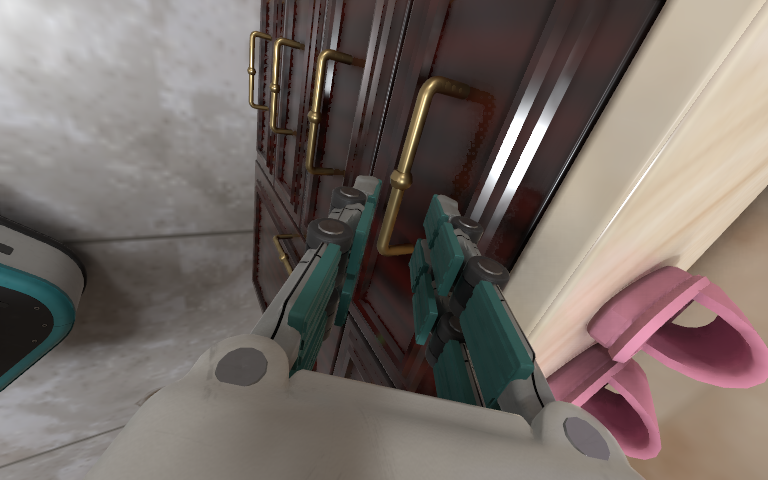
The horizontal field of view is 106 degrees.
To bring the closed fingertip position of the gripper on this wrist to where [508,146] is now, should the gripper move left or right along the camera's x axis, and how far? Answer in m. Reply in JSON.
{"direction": "right", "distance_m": 0.061}

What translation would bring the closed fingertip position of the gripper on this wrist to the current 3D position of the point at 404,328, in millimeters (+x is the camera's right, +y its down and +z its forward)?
(12, 78, 111)

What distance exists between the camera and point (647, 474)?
0.46 metres

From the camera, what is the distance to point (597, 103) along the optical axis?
0.13 metres

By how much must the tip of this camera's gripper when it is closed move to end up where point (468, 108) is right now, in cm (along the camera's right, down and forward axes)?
(4.7, -8.4, 3.5)

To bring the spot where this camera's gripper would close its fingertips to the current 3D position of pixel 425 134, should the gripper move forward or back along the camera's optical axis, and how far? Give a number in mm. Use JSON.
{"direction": "forward", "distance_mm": 69}

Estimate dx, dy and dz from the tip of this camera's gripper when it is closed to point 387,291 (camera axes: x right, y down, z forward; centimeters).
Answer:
(-0.3, 4.8, 12.9)

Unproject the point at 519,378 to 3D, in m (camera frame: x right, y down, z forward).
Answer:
(0.032, 0.032, 0.068)

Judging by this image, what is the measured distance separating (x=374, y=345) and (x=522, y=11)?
0.29 meters

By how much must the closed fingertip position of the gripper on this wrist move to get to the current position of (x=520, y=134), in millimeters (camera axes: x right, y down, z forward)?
(66, -57, 4)

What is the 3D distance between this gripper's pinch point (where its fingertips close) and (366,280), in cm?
16.1

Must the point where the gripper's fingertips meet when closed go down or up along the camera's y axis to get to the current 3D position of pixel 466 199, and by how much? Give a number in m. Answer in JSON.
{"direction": "up", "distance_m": 0.028}

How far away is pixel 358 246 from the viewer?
0.10 meters

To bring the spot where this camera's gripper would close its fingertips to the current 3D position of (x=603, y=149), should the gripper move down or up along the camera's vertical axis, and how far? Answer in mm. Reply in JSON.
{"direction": "up", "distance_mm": 39}

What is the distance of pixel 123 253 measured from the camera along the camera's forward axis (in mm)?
757

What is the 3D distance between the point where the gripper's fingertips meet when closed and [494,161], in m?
0.07

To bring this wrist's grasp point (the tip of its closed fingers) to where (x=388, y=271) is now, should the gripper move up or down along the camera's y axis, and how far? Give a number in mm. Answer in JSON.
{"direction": "down", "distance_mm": 28}

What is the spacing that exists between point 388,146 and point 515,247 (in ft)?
0.47

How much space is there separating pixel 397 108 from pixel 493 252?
0.475ft

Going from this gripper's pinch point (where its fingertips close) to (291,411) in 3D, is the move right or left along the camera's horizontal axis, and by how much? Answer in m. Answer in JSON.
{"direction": "left", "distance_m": 0.020}
